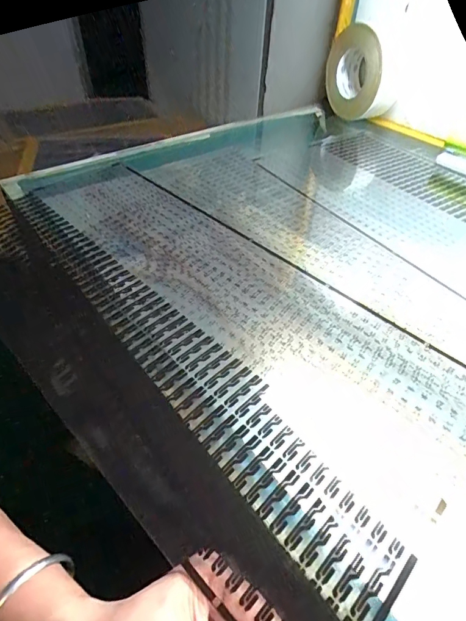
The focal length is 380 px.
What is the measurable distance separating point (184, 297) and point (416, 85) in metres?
0.583

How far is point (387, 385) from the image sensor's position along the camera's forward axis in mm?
276

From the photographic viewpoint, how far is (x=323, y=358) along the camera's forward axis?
0.289 meters

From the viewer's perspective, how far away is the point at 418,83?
0.625m

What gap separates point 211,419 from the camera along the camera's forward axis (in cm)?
24.7

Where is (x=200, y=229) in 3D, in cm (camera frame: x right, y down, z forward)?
(-3.3, -8.3, 38.9)

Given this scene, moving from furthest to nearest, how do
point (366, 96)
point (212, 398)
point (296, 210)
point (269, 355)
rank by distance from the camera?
point (366, 96)
point (296, 210)
point (269, 355)
point (212, 398)

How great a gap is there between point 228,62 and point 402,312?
83.0cm

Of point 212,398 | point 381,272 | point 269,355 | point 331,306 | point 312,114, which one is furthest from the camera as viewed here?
point 312,114

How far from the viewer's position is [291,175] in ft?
2.544

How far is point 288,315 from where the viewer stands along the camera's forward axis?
318 millimetres

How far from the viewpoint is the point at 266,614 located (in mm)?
188

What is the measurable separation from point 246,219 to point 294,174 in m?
0.428

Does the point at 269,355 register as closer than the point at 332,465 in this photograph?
No

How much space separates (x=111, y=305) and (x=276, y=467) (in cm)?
17.9

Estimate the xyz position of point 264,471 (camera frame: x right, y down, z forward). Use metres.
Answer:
(0.019, 0.096, 0.226)

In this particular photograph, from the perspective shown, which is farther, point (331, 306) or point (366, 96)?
point (366, 96)

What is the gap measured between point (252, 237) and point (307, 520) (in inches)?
10.39

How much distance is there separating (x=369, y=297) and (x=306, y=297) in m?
0.059

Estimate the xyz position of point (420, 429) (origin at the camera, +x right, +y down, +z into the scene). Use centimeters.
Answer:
(12.5, 7.9, 25.3)

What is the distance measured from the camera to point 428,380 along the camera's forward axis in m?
0.280

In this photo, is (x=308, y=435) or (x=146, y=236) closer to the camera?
(x=308, y=435)

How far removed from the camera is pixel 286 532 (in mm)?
205
